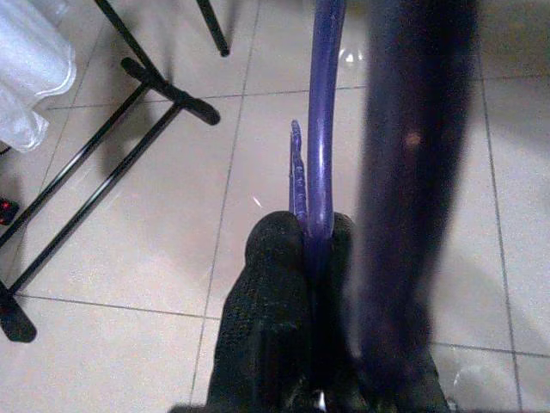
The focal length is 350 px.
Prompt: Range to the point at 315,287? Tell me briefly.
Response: The camera is 2.9 in from the point at 315,287.

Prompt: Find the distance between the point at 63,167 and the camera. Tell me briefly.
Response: The camera is 40.3 in from the point at 63,167.

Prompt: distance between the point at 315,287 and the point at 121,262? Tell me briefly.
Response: Around 34.1 in, point to point.

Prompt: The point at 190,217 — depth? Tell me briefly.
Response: Roughly 33.4 in.

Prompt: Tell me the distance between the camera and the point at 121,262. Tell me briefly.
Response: 33.3 in from the camera.

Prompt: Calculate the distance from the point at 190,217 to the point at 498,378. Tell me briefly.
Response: Around 27.3 in, point to point.

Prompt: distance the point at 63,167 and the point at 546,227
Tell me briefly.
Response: It's about 47.4 in.

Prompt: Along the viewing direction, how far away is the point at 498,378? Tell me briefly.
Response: About 23.2 in from the camera.

